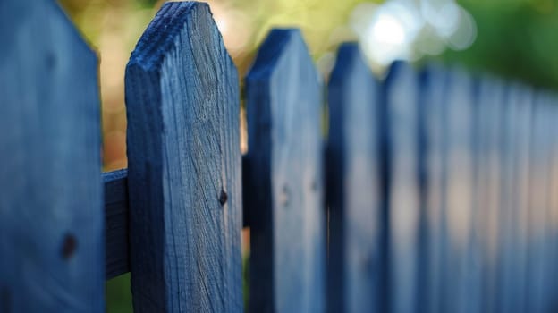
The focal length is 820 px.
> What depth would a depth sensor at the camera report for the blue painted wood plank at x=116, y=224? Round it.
26 in.
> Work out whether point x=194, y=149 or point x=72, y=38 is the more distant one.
Point x=194, y=149.
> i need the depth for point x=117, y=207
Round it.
26 in.
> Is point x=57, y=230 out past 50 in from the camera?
No.
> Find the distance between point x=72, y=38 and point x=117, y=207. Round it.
6 in.
